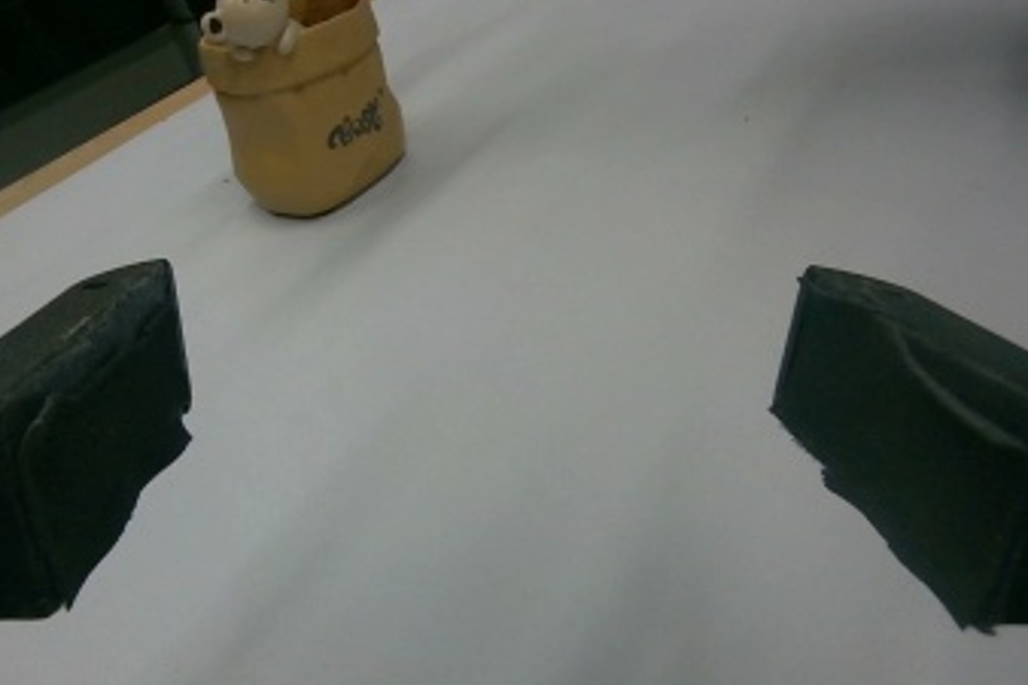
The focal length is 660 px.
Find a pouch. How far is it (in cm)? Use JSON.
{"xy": [308, 98], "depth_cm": 27.3}
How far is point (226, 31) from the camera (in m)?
0.246
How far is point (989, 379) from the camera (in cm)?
6.5
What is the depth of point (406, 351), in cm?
22.6
